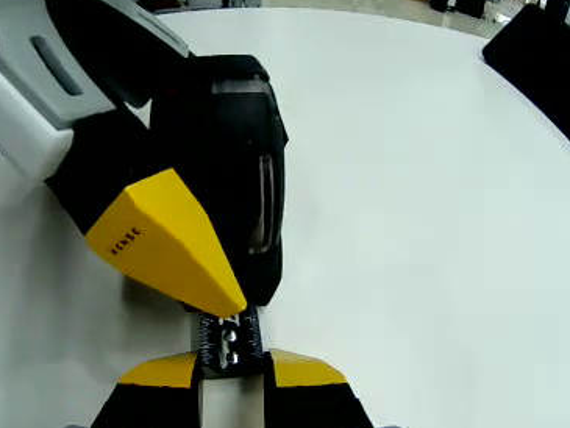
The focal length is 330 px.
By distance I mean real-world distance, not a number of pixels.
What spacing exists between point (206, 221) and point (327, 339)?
0.079 metres

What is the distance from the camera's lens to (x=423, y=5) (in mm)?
3402

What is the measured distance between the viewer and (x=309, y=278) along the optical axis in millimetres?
154

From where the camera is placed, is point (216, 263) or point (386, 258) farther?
point (386, 258)

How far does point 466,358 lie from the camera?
134mm

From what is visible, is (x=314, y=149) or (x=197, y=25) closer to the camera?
(x=314, y=149)

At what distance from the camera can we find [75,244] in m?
0.146

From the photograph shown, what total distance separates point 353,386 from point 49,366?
131 mm

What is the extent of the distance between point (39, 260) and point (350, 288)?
0.158 meters

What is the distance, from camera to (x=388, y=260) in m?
0.165

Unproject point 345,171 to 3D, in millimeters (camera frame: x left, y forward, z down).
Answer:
(-38, 202, -26)

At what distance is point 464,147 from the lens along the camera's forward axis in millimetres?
239

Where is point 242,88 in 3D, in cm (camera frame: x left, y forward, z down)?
(1.3, 10.0, -4.0)

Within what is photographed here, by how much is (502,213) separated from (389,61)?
0.679ft

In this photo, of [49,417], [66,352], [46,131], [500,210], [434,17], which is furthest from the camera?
[434,17]

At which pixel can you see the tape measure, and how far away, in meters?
(231, 347), 0.116 meters

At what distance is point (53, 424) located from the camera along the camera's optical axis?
0.299 ft

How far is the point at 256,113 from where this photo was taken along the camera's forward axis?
0.098m
